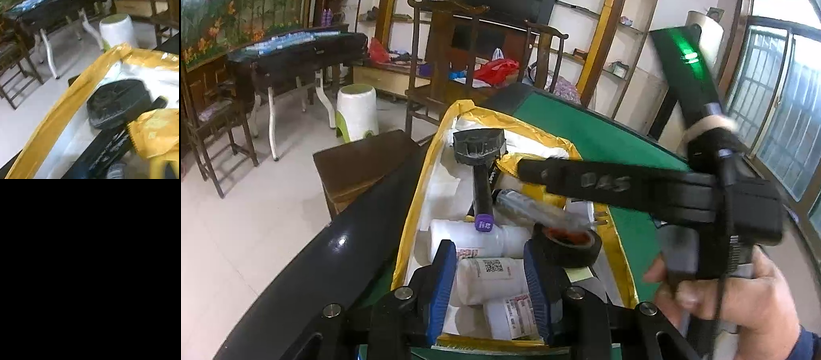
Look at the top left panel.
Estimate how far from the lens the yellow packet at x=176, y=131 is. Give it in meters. About 0.124 meters from the camera.
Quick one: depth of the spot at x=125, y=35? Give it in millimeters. Depth: 1499 millimeters.
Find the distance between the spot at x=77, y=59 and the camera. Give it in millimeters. The camera is 1930 millimeters from the spot at x=77, y=59.
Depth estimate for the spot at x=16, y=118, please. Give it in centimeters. The spot at x=16, y=118 sits about 151.0 centimeters away.
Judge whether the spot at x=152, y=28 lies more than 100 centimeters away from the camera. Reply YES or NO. YES
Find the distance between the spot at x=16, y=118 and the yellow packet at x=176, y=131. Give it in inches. I'd say 60.9 inches.
